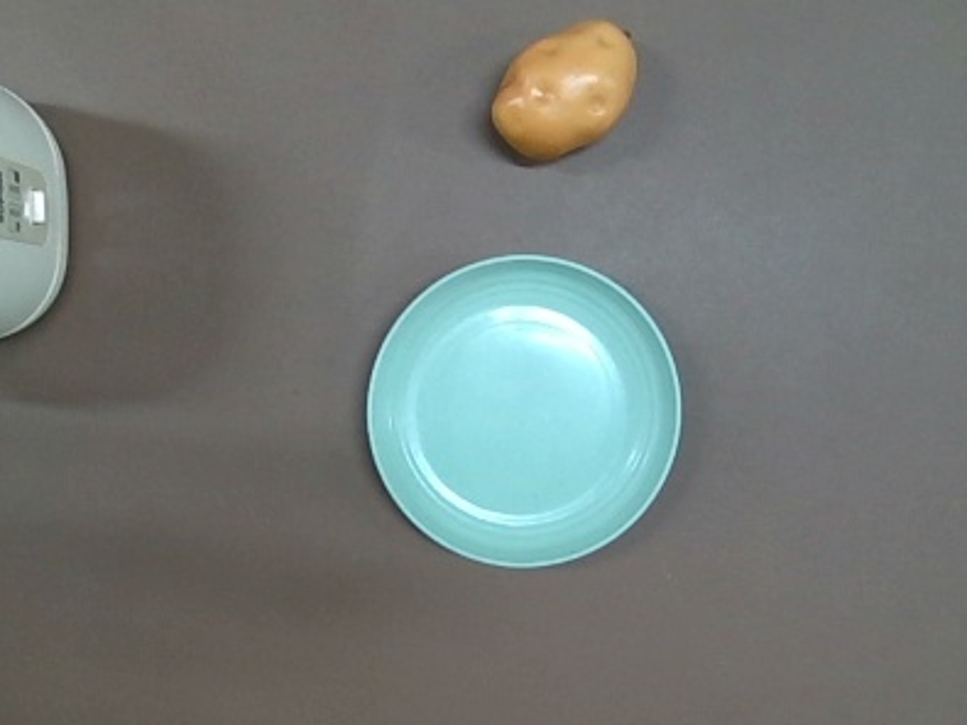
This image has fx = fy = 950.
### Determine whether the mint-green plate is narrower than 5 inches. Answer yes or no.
no

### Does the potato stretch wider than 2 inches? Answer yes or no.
yes

